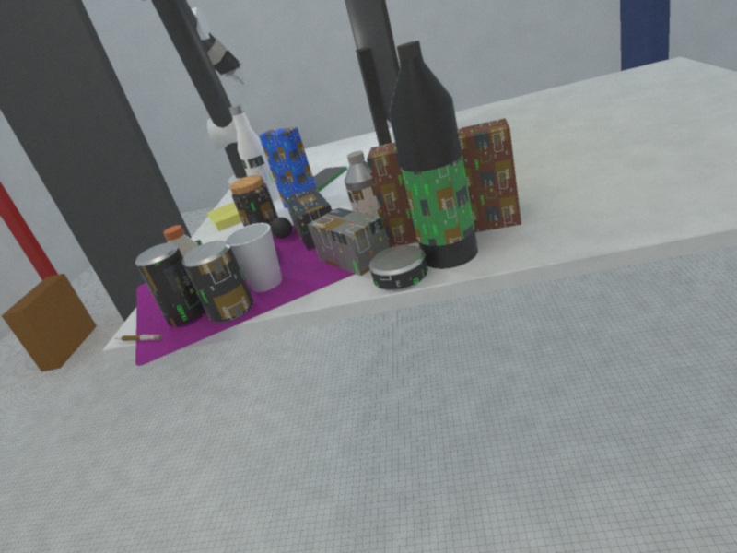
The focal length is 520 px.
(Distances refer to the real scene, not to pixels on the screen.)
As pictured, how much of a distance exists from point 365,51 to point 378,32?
15.6cm

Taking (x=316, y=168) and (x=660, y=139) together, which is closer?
(x=660, y=139)

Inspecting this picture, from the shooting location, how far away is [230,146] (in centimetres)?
134.9

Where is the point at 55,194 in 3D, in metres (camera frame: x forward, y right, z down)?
(2.095, -1.268, -0.334)

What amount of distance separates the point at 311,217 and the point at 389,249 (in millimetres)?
199

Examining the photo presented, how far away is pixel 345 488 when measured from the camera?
147.4 cm

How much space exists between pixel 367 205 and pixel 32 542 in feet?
5.10

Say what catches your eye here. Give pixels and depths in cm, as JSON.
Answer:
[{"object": "box", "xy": [307, 212], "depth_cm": 92.5}, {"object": "phone", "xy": [328, 176], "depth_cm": 129.9}, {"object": "can", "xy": [218, 281], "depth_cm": 76.0}]

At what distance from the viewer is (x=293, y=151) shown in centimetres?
108.7

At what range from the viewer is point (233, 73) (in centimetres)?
155.6

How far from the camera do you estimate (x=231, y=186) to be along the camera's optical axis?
1.04 metres

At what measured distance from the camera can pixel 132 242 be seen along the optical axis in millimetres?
2191

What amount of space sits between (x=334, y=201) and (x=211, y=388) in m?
1.22

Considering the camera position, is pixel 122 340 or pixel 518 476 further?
pixel 518 476

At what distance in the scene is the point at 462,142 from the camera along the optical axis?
0.78m

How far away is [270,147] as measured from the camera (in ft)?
3.66

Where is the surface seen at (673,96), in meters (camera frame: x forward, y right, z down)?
(1.189, 0.703, -0.414)

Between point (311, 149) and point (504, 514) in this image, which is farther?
point (311, 149)
